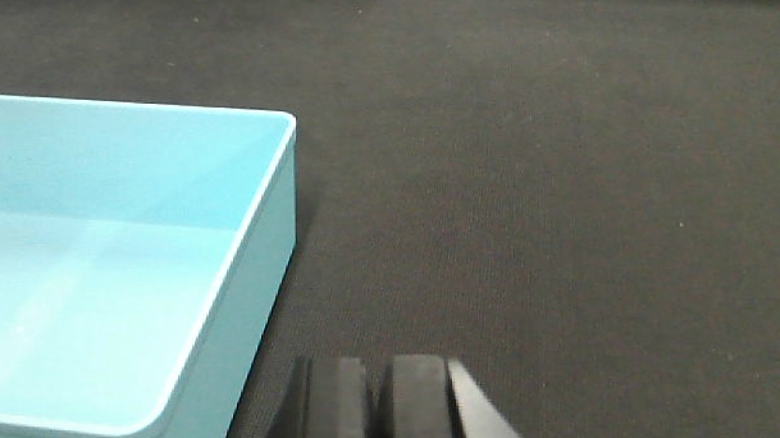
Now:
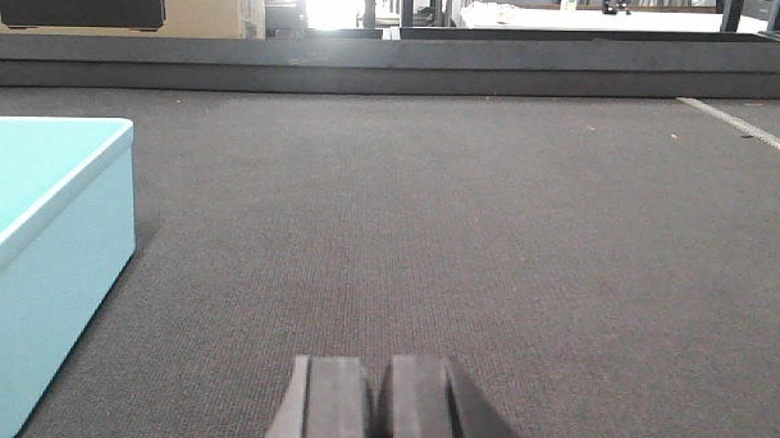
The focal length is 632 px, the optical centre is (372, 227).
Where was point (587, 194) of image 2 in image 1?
out of view
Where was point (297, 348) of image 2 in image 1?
hidden
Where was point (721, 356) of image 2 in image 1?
out of view
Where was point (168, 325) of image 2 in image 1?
hidden
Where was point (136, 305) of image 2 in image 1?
[300, 329]
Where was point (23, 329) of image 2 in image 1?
[200, 421]
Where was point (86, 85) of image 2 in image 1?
out of view
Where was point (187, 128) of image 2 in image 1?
[340, 42]
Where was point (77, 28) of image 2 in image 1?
out of view
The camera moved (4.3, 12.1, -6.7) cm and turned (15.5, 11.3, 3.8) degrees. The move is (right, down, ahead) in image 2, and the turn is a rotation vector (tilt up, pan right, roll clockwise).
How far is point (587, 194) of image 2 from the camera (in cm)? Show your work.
Same point in image 1: out of view, so can't triangulate
Depth: about 61.3 cm
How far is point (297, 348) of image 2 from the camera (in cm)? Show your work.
Same point in image 1: hidden, so can't triangulate
Depth: about 37.4 cm
